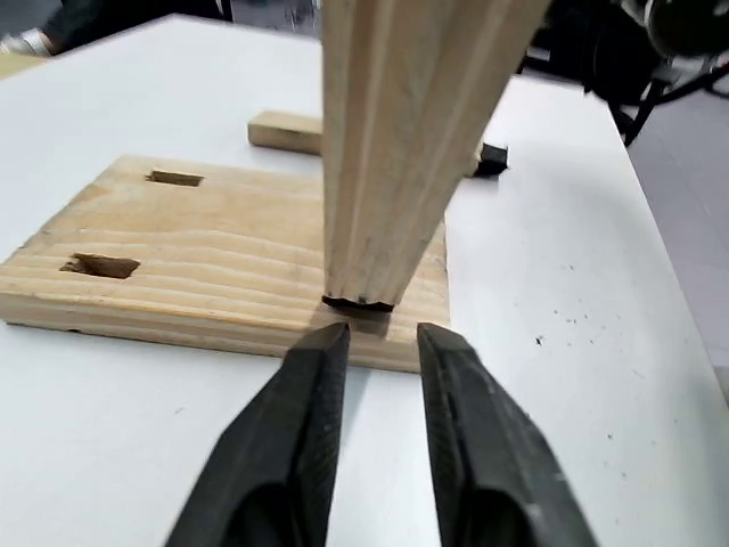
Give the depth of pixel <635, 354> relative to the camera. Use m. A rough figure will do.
0.21
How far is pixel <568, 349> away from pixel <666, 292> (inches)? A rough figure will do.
5
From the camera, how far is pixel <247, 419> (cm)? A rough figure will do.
6
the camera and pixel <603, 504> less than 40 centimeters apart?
yes
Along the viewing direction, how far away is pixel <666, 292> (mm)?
256
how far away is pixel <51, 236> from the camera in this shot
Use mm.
191
